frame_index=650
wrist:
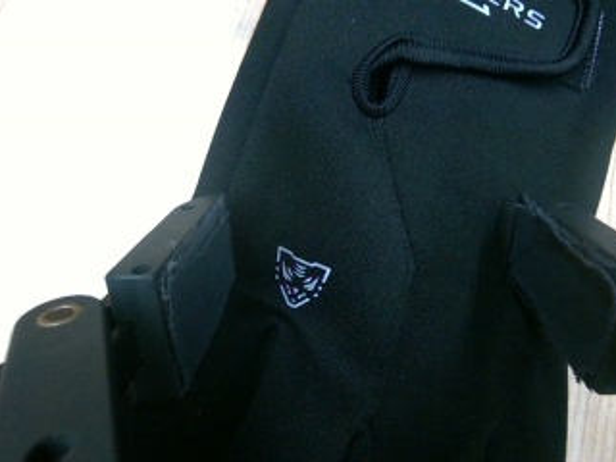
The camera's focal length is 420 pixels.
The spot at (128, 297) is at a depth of 68mm.
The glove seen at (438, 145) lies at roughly 94mm from the camera.
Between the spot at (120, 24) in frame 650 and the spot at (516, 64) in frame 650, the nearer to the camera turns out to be the spot at (516, 64) in frame 650.
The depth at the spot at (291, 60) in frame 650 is 98mm.
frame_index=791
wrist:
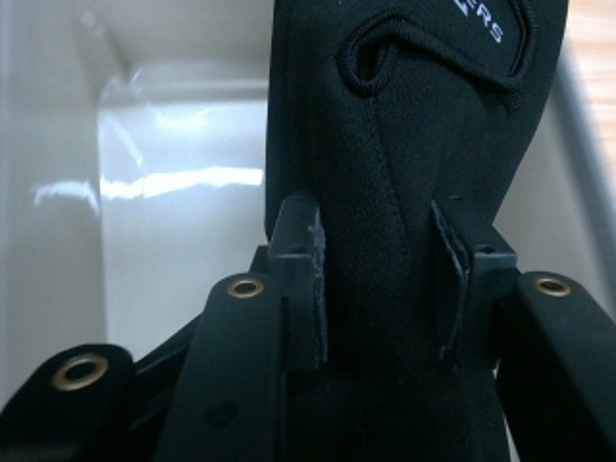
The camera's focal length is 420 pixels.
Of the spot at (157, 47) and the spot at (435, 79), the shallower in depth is the spot at (435, 79).
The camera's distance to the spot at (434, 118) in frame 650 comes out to 94mm.
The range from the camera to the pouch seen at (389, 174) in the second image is 87mm.
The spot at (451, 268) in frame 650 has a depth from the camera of 90mm.
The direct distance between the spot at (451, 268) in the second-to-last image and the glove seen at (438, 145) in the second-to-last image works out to 28mm.
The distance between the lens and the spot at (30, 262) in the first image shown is 113mm.
